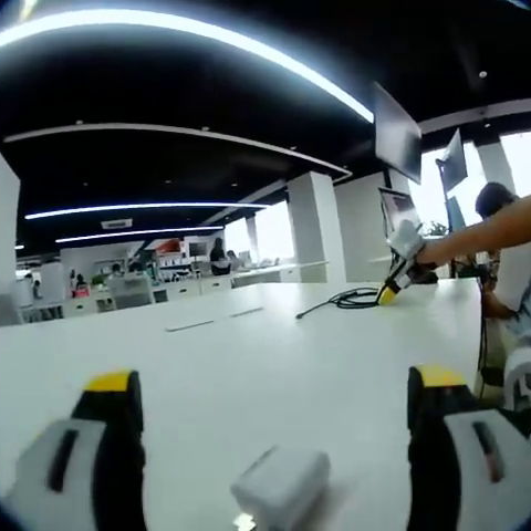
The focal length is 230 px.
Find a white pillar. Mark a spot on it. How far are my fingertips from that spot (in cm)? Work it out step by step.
Where the fingertips would meet: at (266, 354), depth ≈ 12.4 cm
White pillar: at (312, 196), depth ≈ 456.4 cm
Ahead = object depth − fingertip depth = 456.4 − 12.4 = 444.0 cm
Right of the fingertips ≈ 84.5 cm
Down from the fingertips ≈ -144.0 cm
Straight-line distance = √(ahead² + right² + down²) = √(444.0² + 84.5² + (-144.0)²) = 474.4 cm
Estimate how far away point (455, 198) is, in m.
1.198
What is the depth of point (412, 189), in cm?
367.0
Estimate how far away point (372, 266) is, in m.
4.835
